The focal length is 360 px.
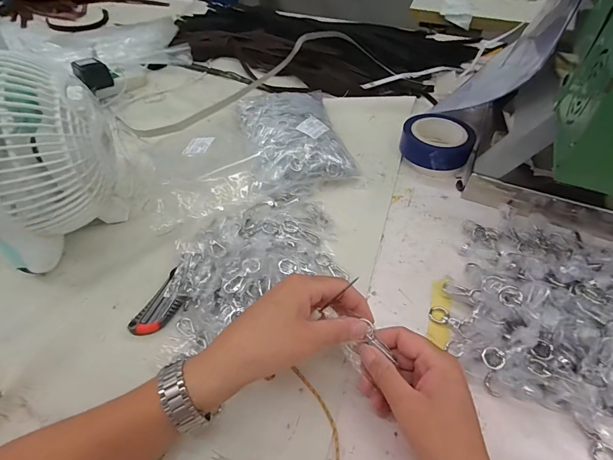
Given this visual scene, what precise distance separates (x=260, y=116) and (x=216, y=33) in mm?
453

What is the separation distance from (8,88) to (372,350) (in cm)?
43.7

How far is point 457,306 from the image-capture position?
17.22 inches

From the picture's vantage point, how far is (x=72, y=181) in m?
0.390

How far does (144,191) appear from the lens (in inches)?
22.20

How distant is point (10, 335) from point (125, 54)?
704mm

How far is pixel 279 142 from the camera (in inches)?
22.55

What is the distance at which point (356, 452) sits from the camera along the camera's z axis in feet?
1.092

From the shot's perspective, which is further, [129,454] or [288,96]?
[288,96]

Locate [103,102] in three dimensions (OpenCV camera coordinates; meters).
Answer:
(-0.422, -0.265, 0.748)

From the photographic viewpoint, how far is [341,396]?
1.201 feet

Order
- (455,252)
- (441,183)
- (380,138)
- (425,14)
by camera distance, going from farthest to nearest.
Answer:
(425,14), (380,138), (441,183), (455,252)

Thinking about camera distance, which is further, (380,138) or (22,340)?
(380,138)

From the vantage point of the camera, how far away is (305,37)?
0.894 m

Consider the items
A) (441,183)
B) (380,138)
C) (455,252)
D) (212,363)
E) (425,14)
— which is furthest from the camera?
(425,14)

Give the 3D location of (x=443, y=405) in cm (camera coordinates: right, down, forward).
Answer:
(11.1, 14.2, 29.0)

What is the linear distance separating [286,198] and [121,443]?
0.366 m

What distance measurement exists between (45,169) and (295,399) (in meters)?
0.348

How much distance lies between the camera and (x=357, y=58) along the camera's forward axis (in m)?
0.853

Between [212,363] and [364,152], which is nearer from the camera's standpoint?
[212,363]

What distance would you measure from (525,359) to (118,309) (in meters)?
0.446

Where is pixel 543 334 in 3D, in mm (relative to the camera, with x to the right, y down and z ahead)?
(250, 111, 379)

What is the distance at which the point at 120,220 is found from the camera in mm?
523
